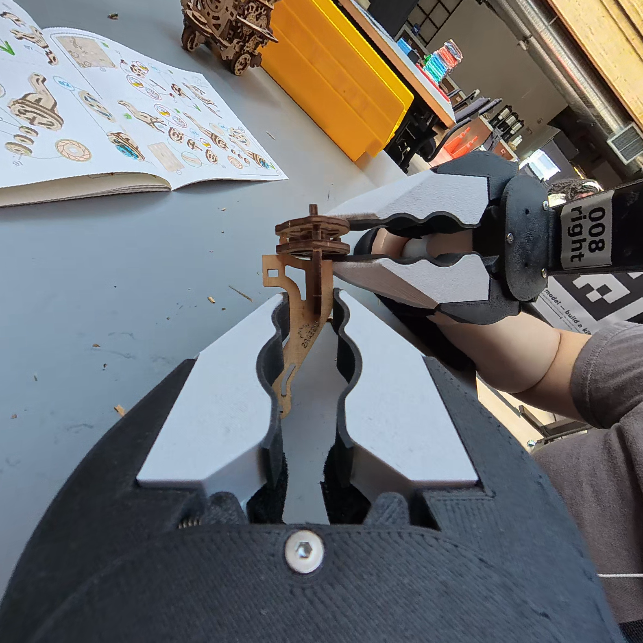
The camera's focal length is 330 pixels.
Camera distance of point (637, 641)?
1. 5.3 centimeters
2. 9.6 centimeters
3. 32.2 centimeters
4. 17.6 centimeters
4. 17.6 centimeters
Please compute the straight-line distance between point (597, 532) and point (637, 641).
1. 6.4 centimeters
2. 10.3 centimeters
1. 6.4 centimeters
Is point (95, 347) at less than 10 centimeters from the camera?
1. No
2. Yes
1. No
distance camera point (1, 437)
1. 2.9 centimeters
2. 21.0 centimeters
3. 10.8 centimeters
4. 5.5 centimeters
3. 10.8 centimeters
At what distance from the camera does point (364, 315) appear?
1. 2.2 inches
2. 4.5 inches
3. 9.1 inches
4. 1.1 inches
2. 4.5 inches
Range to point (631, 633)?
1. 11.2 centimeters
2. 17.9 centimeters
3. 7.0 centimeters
2. 17.9 centimeters
